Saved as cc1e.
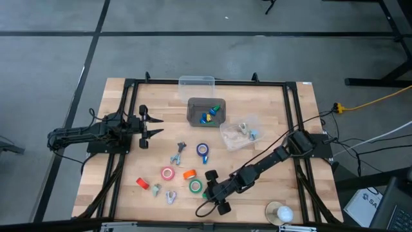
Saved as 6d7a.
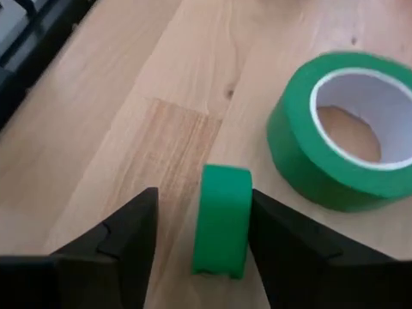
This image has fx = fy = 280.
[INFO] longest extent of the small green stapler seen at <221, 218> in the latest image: 37 millimetres
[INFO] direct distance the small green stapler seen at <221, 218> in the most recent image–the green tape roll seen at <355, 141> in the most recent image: 76 millimetres
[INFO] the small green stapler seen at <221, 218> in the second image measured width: 17 millimetres
